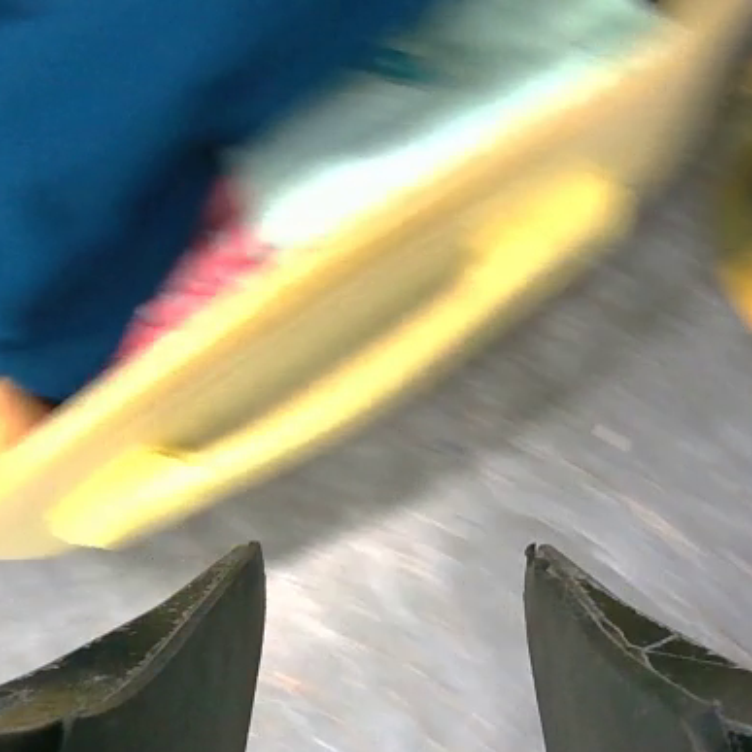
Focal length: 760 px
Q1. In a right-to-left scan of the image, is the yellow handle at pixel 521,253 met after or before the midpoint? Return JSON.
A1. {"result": "before"}

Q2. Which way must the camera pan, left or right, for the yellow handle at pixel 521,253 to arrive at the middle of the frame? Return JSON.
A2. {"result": "right"}

